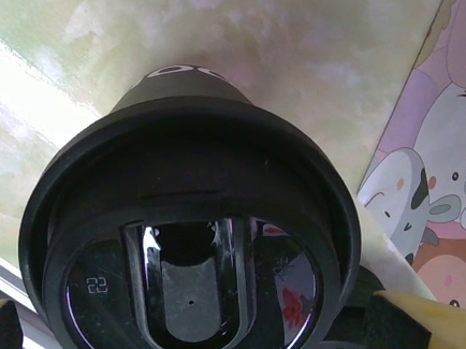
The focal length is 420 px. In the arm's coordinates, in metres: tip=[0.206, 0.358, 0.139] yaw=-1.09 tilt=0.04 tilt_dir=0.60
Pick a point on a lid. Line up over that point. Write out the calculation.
Lid: pixel (187, 258)
Where the gripper would land: (192, 305)
Offset right in the image ≈ -0.001 m
Offset up in the image ≈ 0.013 m
Image right, in the arm's axes = (cos(yaw), sin(yaw)) = (cos(-1.09), sin(-1.09)) = (0.462, -0.887)
Image up, in the arm's axes = (-sin(yaw), cos(yaw)) = (0.887, 0.462)
Move = offset right × image right + offset up × image up = -0.001 × (0.462, -0.887) + 0.013 × (0.887, 0.462) = (0.011, 0.007) m
New position = tip + move = (0.206, 0.358) + (0.011, 0.007) = (0.217, 0.365) m
Length of the move = √(0.011² + 0.007²) = 0.013 m
Already lined up (within 0.02 m)? 0.013 < 0.02, so yes
